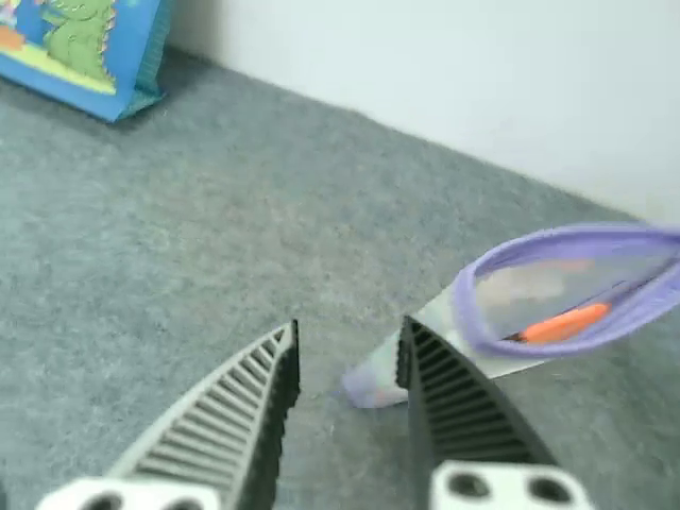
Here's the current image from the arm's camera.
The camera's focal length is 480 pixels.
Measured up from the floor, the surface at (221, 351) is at 0.0 centimetres.
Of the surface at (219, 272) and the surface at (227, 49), the surface at (227, 49) is higher.
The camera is 33.1 centimetres above the floor.
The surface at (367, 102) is 1.8 centimetres above the floor.
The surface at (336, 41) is 7.2 centimetres above the floor.
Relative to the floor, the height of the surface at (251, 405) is 23.5 centimetres.
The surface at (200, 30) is 3.2 centimetres above the floor.
